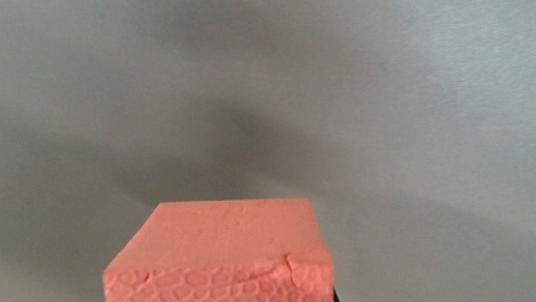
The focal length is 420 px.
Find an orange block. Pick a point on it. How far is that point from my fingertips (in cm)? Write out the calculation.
Where the fingertips would meet: at (232, 281), depth ≈ 16.4 cm
Orange block: at (220, 289), depth ≈ 10.6 cm
Forward = object depth − fingertip depth = 10.6 − 16.4 = -5.8 cm
Right of the fingertips ≈ 0.1 cm
Down from the fingertips ≈ -1.9 cm
Straight-line distance = √(forward² + right² + down²) = √((-5.8)² + 0.1² + (-1.9)²) = 6.1 cm
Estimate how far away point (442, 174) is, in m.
0.23
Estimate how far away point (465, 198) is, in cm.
23.6
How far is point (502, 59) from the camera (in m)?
0.21
